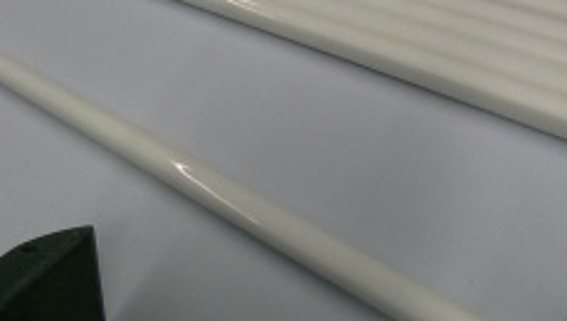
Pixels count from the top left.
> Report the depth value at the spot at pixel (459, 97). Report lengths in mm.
Somewhere near 118mm.
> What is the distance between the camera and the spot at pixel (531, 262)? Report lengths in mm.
The depth is 100mm.
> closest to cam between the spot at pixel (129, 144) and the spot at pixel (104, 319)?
The spot at pixel (104, 319), I think.
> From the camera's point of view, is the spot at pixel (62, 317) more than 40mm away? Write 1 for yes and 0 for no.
1
